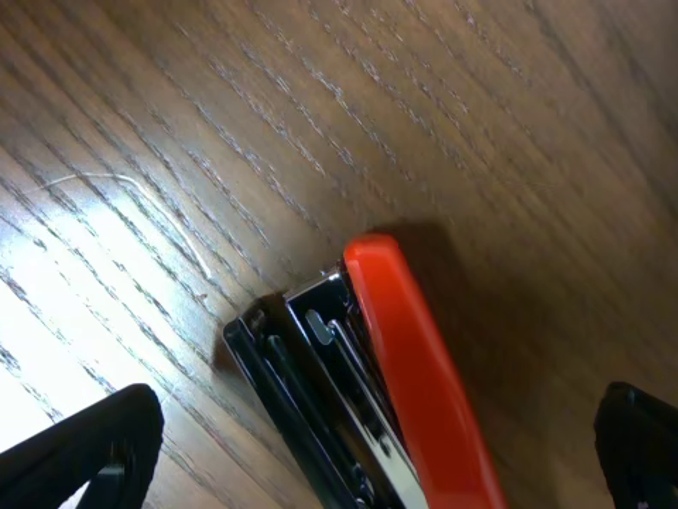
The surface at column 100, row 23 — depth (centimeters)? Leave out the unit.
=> 10.4
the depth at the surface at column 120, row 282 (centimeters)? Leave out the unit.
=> 11.4
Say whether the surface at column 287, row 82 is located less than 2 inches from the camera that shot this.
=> no
